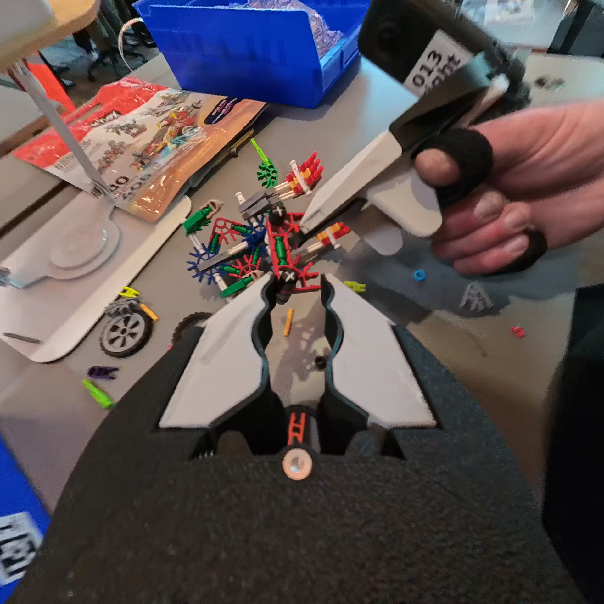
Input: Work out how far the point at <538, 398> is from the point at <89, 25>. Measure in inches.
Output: 166.0 inches
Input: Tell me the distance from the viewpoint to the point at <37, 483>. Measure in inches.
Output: 7.4 inches
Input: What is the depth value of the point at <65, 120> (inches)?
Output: 17.3 inches
